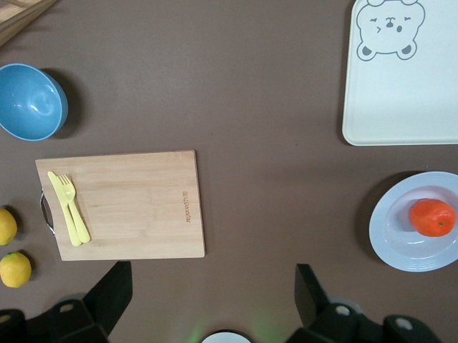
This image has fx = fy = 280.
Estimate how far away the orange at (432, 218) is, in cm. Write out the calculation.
True size ≈ 7.3 cm
Endpoints: (432, 199), (432, 236)
Size in the image = 236 - 199 = 37 px
Distance = focal length × true size / size in the image = 280 × 7.3 / 37 = 55.2 cm
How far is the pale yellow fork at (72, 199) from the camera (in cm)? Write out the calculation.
True size ≈ 15.3 cm
Endpoints: (64, 175), (87, 242)
Size in the image = √((87 - 64)² + (242 - 175)²) = 71 px
Distance = focal length × true size / size in the image = 280 × 15.3 / 71 = 60.3 cm
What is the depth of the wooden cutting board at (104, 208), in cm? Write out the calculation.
True size ≈ 32.4 cm
Endpoints: (51, 212), (198, 203)
Size in the image = √((198 - 51)² + (212 - 203)²) = 147 px
Distance = focal length × true size / size in the image = 280 × 32.4 / 147 = 61.7 cm
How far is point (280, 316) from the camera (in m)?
0.662
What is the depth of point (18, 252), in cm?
64.1
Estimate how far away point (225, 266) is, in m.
0.630
